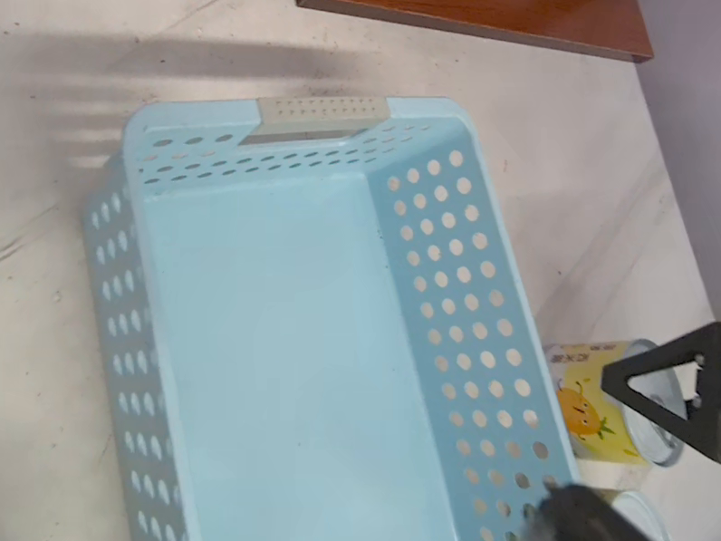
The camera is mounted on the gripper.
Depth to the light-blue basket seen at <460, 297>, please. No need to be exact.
Depth: 370 millimeters.
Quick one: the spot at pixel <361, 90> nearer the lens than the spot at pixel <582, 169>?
Yes.
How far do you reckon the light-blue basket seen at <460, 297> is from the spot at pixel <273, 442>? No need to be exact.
The distance is about 130 millimeters.
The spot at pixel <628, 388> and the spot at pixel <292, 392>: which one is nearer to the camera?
Should be the spot at pixel <292, 392>.
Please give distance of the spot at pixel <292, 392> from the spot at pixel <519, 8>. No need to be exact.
It comes to 384 millimeters.
